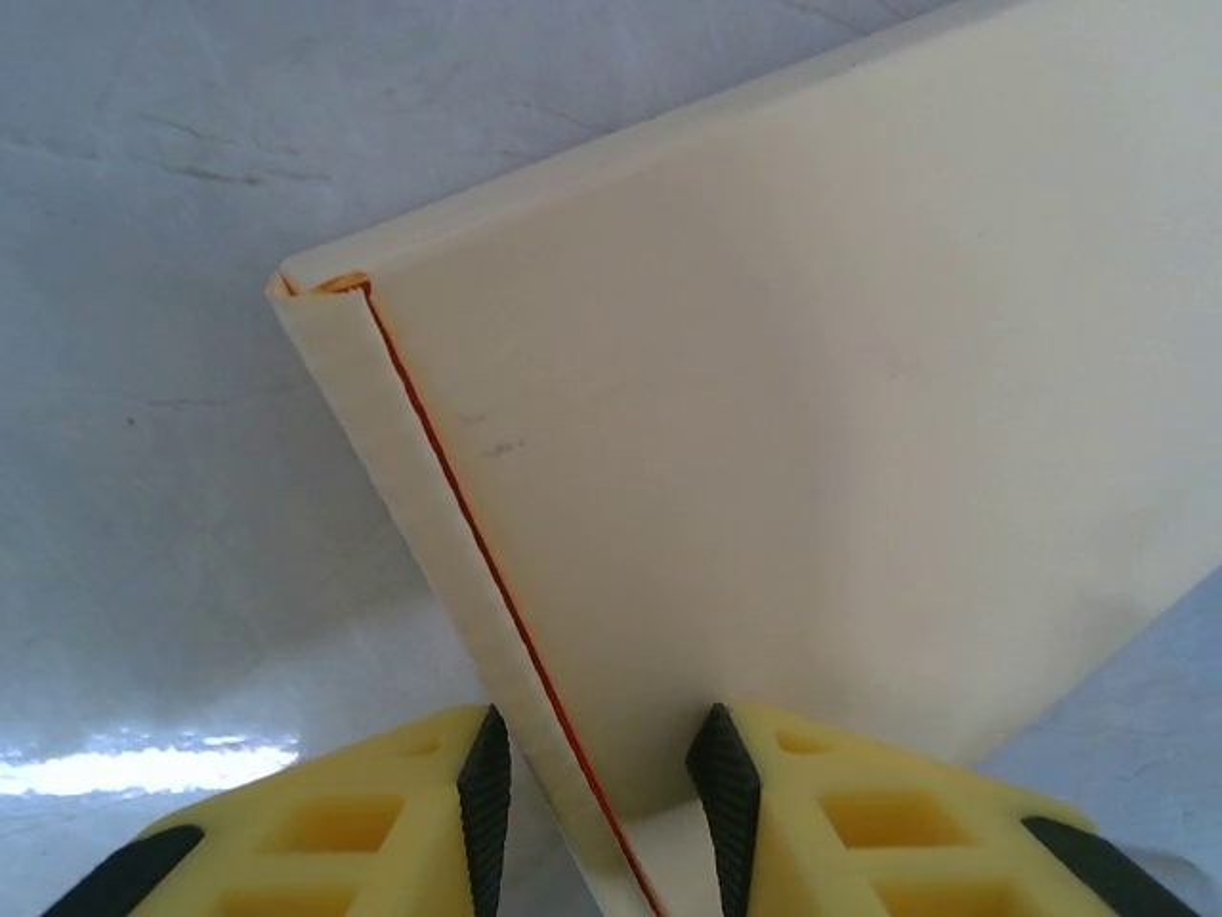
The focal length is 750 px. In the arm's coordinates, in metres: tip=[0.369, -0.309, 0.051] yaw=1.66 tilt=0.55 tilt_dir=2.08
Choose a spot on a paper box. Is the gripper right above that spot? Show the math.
Paper box: pixel (802, 381)
Where the gripper would land: (606, 744)
Offset right in the picture ≈ 0.020 m
Offset up in the picture ≈ 0.045 m
Picture right, in the arm's axes = (cos(yaw), sin(yaw)) = (cos(1.66), sin(1.66)) = (-0.089, 0.996)
Picture up, in the arm's axes = (-sin(yaw), cos(yaw)) = (-0.996, -0.089)
Move = offset right × picture right + offset up × picture up = 0.020 × (-0.089, 0.996) + 0.045 × (-0.996, -0.089) = (-0.047, 0.016) m
Target = tip + move = (0.369, -0.309) + (-0.047, 0.016) = (0.322, -0.293) m
Length of the move = √((-0.047)² + 0.016²) = 0.050 m
Lined up (within 0.02 m)? 0.050 ≥ 0.02, so no
